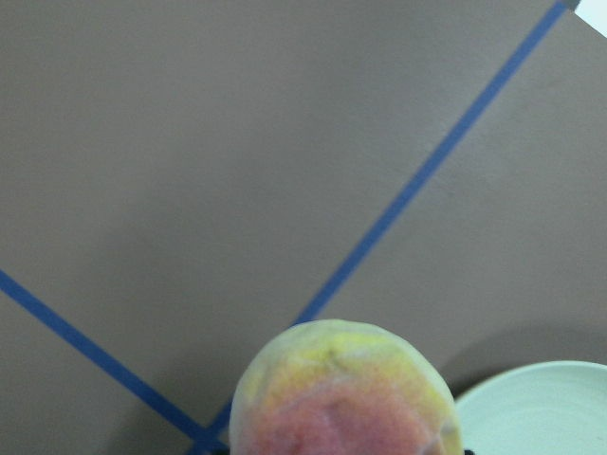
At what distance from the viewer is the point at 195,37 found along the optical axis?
0.990ft

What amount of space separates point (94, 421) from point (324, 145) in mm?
236

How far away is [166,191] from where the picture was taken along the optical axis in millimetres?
293

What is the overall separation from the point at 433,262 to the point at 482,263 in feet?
0.114

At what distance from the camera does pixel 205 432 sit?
0.284 metres

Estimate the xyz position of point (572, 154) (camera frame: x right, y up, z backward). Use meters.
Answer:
(0.195, 0.052, -0.317)

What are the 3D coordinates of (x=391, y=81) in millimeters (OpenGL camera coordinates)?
(62, 102, -310)

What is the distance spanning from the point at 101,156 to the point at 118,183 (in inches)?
0.82

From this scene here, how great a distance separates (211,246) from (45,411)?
14.7 cm

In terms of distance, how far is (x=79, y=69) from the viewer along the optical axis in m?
0.294

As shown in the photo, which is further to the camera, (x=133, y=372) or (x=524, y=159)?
(x=524, y=159)

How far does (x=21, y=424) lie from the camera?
0.908 ft

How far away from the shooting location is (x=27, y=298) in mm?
282

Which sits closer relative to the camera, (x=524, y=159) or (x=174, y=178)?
(x=174, y=178)

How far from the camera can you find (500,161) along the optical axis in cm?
31.3

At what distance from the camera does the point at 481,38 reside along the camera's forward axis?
0.318 metres

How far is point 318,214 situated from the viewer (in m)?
0.300

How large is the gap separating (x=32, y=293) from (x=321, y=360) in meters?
0.216

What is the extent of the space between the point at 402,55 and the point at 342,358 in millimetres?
233

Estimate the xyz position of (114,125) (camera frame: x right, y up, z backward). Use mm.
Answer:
(-127, 67, -293)

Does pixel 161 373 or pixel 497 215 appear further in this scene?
pixel 497 215
